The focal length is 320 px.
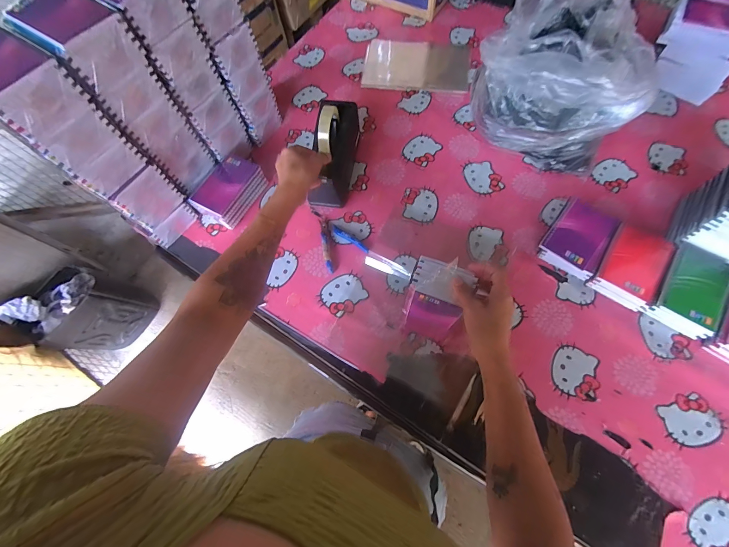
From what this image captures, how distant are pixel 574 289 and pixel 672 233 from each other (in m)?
0.221

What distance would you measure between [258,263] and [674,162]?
2.807ft

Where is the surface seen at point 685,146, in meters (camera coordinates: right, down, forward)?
(0.692, -0.274, 0.689)

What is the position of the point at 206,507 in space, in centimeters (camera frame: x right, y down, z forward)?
(-9.7, 14.3, 19.6)

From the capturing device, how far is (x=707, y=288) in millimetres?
533

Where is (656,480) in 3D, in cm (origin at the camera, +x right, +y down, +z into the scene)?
(43.1, 30.5, 47.2)

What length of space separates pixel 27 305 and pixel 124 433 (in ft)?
4.881

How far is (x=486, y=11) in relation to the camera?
34.91 inches

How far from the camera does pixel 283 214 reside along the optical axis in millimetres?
473

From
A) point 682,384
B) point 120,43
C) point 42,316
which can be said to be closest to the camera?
point 120,43

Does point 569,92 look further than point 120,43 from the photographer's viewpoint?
Yes

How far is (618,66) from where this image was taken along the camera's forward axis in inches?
18.77

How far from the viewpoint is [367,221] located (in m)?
0.657

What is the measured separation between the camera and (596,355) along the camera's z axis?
535 millimetres

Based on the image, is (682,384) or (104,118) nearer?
(104,118)

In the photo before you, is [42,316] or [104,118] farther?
[42,316]

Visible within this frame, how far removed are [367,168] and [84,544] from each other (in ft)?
2.225

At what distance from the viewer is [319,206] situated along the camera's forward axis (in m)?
0.673

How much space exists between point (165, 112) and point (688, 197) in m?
0.961

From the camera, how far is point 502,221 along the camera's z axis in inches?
25.17

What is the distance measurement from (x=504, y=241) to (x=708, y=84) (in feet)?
1.919

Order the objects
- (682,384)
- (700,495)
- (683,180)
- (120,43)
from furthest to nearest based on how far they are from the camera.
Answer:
(683,180), (682,384), (700,495), (120,43)

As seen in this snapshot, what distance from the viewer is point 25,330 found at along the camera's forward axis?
4.053 feet
